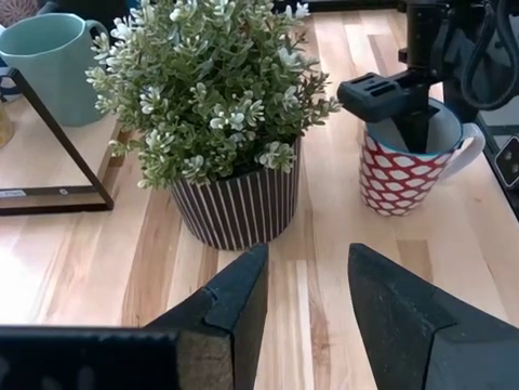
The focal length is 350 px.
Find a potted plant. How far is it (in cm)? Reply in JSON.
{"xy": [208, 81], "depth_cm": 21.6}
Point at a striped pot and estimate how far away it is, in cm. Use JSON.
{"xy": [239, 209], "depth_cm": 29.9}
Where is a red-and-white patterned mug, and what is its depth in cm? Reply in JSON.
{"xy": [400, 172], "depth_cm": 30.9}
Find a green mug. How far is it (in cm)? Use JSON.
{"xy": [56, 80], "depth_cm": 36.2}
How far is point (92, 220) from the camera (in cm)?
38.9
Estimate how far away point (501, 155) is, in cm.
39.4
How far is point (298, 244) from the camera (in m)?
0.363
